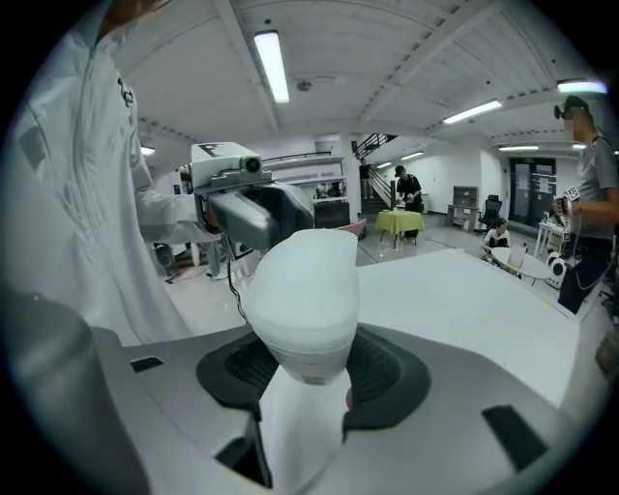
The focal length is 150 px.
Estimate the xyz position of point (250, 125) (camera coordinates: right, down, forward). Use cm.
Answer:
(-147.6, -298.0, 271.2)

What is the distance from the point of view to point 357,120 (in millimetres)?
2973

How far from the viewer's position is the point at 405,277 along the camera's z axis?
0.425m

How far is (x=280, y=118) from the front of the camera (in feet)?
8.785

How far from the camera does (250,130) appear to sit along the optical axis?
294.2 centimetres

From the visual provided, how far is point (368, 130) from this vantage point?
3.084 metres

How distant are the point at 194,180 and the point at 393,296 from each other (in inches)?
18.49

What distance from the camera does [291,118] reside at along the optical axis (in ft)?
9.028

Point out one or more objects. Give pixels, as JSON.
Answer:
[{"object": "container", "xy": [304, 289]}]

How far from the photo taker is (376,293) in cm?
38.3

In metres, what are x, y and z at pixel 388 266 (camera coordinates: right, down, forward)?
(0.278, 0.060, 0.505)

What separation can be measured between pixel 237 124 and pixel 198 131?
920 millimetres

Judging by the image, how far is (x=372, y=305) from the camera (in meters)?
0.346

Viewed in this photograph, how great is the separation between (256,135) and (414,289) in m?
4.478

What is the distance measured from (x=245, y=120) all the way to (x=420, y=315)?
13.535ft
